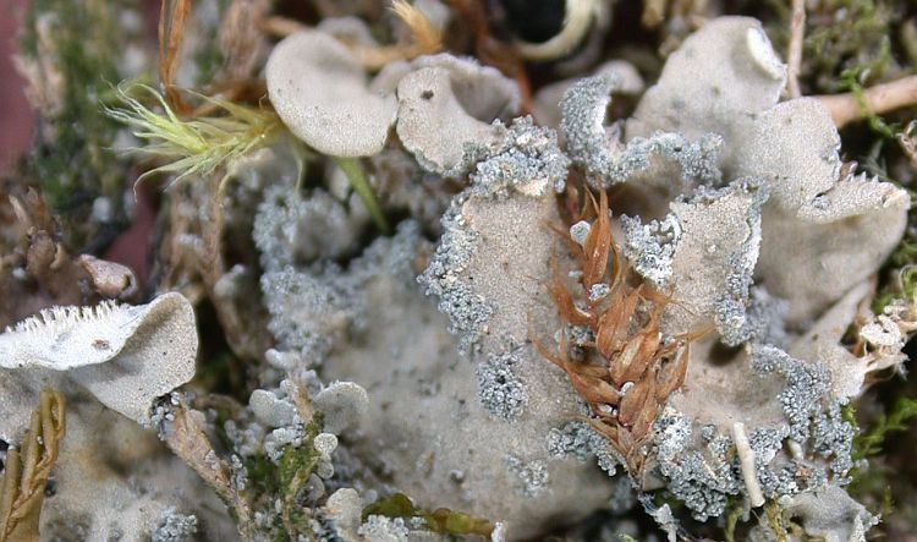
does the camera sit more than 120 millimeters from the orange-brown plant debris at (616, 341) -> No
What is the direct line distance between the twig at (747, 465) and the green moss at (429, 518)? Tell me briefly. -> Somewhere around 15 millimeters.
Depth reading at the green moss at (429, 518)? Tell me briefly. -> Approximately 62 millimeters.
